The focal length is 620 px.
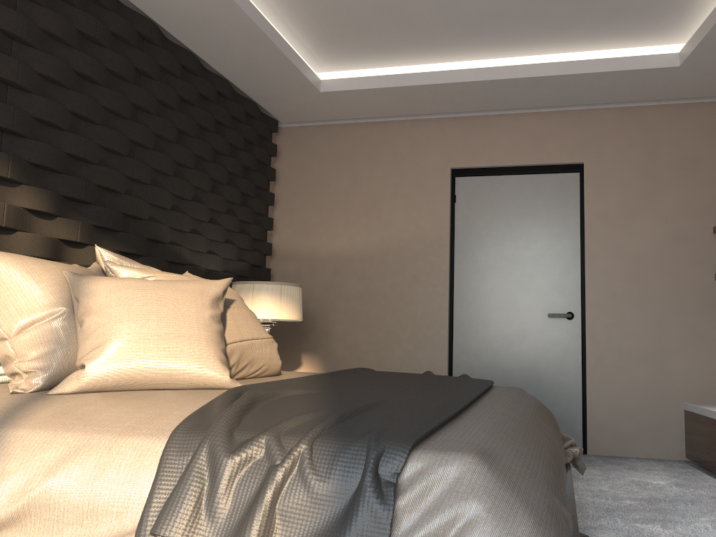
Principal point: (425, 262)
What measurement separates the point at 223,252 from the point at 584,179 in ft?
8.57

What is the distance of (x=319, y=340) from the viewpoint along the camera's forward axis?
15.8 feet

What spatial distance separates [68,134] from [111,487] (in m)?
2.08

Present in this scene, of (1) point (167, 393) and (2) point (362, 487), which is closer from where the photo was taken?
(2) point (362, 487)

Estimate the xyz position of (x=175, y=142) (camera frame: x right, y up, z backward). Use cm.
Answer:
(-148, 71, -364)

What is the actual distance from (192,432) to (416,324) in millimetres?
3341

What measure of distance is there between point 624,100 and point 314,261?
263cm

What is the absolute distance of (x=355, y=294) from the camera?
480 centimetres

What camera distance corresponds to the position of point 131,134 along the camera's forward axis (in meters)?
3.24

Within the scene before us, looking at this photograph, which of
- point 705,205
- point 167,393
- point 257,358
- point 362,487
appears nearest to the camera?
point 362,487

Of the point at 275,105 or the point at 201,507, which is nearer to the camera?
the point at 201,507

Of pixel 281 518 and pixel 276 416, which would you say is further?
pixel 276 416

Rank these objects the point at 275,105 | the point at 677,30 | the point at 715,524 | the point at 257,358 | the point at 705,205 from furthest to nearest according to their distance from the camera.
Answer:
1. the point at 275,105
2. the point at 705,205
3. the point at 677,30
4. the point at 715,524
5. the point at 257,358

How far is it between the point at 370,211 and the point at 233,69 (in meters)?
1.45

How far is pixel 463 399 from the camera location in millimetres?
1814

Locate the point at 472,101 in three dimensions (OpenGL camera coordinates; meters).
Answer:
(0.34, 1.17, -4.48)

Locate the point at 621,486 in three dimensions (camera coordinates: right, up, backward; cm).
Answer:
(107, -123, -337)

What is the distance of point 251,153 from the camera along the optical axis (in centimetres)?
458

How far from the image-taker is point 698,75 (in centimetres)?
397

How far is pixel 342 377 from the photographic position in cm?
225

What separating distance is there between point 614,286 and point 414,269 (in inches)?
58.2

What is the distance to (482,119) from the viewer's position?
4742mm

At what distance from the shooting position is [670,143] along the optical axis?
4.41 meters
